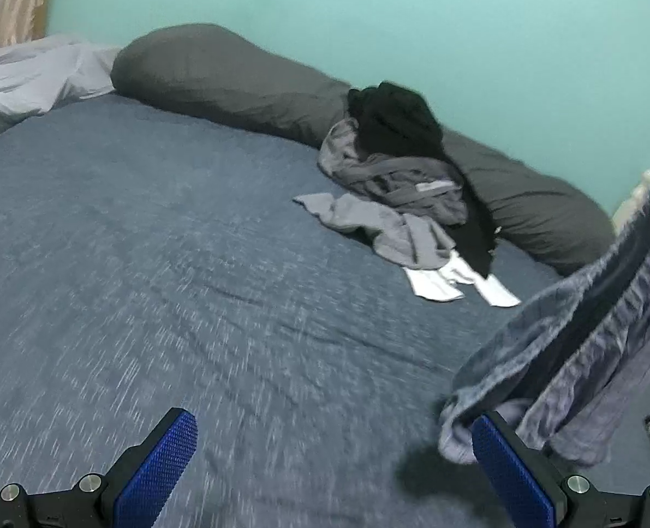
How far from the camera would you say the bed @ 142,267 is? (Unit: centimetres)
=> approximately 34.6 cm
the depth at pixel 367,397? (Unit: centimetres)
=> approximately 32.1 cm
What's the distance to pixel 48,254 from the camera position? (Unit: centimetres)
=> approximately 30.0 cm
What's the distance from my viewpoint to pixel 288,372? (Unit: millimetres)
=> approximately 313 mm
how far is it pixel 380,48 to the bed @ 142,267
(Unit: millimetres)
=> approximately 1008 mm
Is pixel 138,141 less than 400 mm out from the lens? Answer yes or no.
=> no
